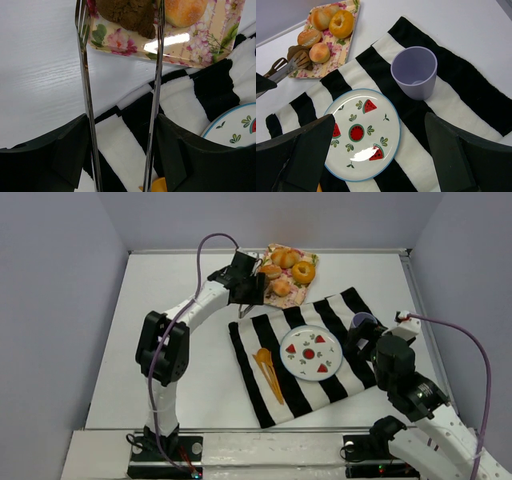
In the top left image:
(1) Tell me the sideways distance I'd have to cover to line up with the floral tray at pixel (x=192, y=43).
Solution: Close to 0.100m right.
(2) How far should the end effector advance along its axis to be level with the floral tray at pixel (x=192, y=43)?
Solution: 0.126m more.
